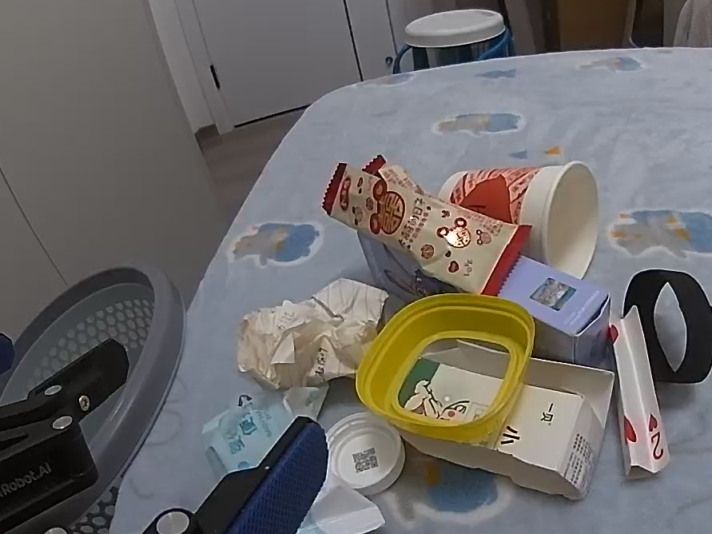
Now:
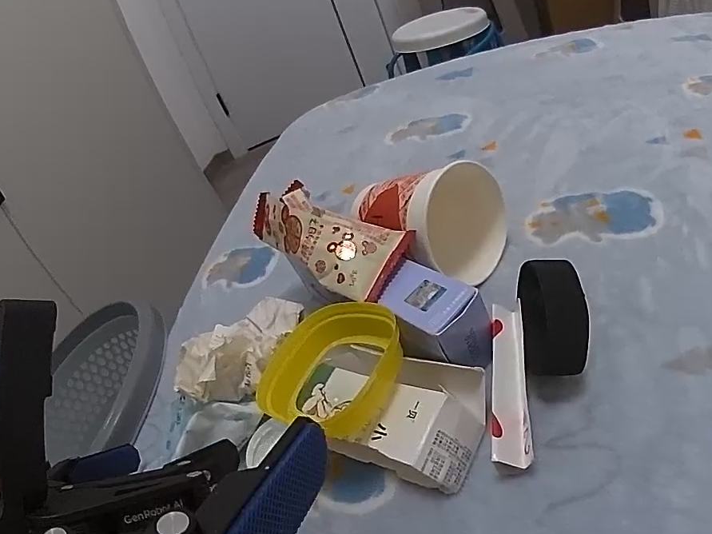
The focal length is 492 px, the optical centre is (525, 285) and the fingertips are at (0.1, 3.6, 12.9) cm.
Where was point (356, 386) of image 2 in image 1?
[481, 386]
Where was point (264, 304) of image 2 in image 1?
[338, 286]
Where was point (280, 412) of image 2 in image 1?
[379, 406]
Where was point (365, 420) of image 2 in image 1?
[494, 423]
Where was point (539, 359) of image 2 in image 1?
[662, 366]
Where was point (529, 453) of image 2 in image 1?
[661, 458]
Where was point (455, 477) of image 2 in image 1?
[587, 482]
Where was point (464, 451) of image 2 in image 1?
[593, 455]
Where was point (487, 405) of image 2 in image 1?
[614, 409]
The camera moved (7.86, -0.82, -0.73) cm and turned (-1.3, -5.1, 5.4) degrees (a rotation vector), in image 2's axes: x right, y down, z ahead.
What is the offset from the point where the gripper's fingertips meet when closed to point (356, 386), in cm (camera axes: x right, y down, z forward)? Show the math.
Match in image 1: (481, 386)
Lens distortion: small
Without the rotation = (481, 386) rotated by (1.3, 5.1, -5.4) degrees = (534, 376)
Shift in x = 534 - 356 = 178 px
Pixels from centre = 534 - 525 = 9 px
Depth = (focal length * move right - pixels from centre * move ahead) / shift = (492 * 7.86 - 9 * (-0.73)) / 178 = (3867.12 - (-6.57)) / 178 = 3873.69 / 178 = 21.8 cm
Right of the camera ≈ -7.9 cm
Down from the camera ≈ 4.8 cm
From the fingertips = (right, down, depth) - fingertips = (-7.9, 4.8, 21.8) - (0.1, 3.6, 12.9) = (-8.0, 1.2, 8.9) cm
Between the fingers? no
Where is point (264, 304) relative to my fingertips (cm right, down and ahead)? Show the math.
Match in image 1: (338, 286)
Lens distortion: too large to triangulate
Estimated depth ≈ 26.7 cm
Right of the camera ≈ -15.8 cm
Down from the camera ≈ 1.2 cm
From the fingertips = (right, down, depth) - fingertips = (-15.8, 1.2, 26.7) - (0.1, 3.6, 12.9) = (-15.9, -2.4, 13.8) cm
Between the fingers? no
